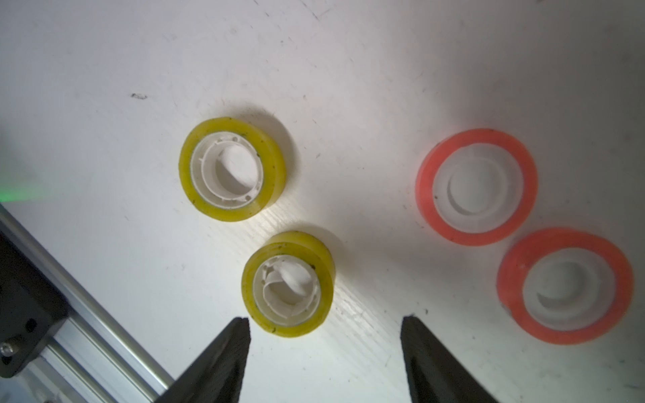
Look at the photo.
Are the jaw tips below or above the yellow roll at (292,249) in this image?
Below
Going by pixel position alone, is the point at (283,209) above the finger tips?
Yes
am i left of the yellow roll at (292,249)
No
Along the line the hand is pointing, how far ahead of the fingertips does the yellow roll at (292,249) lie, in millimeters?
24
